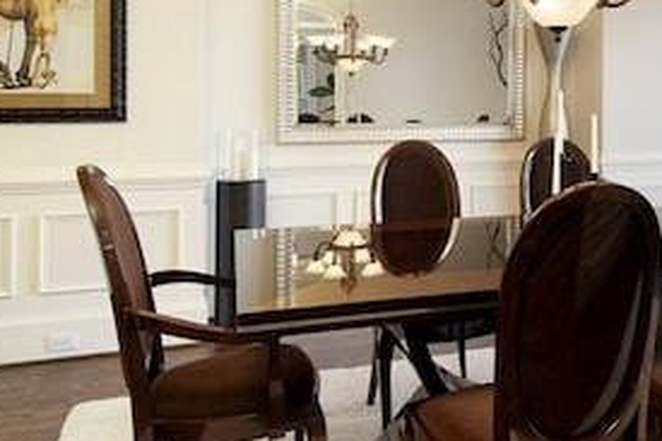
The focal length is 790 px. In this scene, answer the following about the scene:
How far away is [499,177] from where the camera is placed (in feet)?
15.9

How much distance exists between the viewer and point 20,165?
4.07 meters

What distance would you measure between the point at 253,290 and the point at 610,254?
0.93m

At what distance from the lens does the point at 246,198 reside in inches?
168

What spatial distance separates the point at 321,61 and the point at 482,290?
114 inches

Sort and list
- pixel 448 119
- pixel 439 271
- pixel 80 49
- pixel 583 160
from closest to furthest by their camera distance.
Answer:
1. pixel 439 271
2. pixel 583 160
3. pixel 80 49
4. pixel 448 119

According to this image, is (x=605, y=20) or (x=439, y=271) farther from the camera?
(x=605, y=20)

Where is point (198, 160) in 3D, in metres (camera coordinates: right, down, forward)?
(-0.64, -0.32, 4.21)

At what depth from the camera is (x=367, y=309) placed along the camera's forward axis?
193 centimetres

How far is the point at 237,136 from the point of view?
4452 millimetres

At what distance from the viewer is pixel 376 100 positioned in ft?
15.4

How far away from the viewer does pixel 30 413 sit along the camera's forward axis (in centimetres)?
351

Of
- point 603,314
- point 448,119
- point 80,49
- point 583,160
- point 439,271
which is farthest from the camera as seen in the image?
point 448,119

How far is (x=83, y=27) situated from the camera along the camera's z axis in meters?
4.03

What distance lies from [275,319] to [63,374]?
234cm

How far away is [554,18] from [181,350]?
104 inches

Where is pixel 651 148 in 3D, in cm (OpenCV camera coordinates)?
(201, -44, 469)

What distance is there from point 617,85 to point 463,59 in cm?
98

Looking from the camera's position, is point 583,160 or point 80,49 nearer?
point 583,160

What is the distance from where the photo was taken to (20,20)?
3.97 meters

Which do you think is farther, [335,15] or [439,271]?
[335,15]

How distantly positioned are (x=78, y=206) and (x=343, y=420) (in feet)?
5.81

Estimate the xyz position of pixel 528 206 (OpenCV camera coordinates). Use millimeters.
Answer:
(822, -56, 3224)
